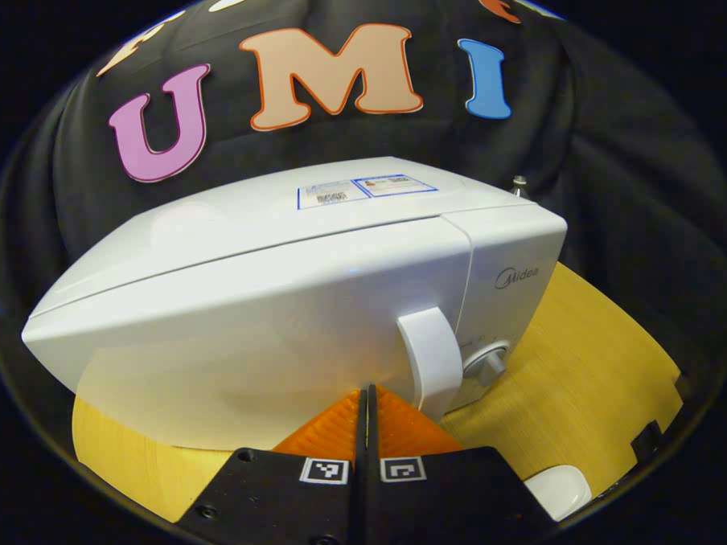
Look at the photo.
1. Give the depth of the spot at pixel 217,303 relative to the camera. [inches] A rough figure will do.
roughly 3 in
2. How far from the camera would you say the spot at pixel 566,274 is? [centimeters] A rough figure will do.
roughly 43 cm
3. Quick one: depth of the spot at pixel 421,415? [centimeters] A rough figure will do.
roughly 10 cm
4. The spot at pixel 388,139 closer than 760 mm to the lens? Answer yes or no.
yes
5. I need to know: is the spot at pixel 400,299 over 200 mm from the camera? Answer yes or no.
no
